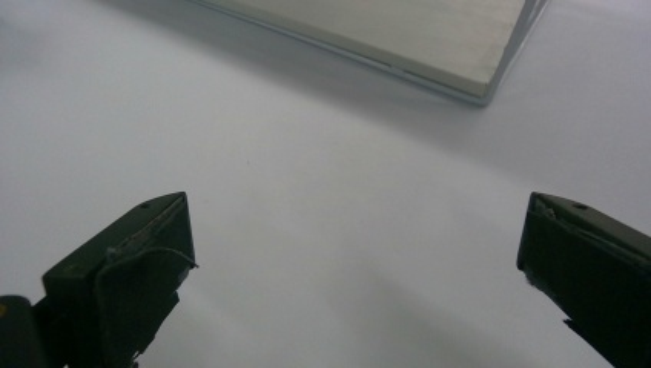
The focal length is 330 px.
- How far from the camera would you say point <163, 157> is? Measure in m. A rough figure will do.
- 0.19 meters
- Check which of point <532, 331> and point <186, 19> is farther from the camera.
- point <186, 19>
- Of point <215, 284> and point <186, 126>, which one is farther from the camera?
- point <186, 126>
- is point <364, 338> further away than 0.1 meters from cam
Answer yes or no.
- yes
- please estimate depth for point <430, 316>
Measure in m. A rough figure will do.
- 0.14 meters
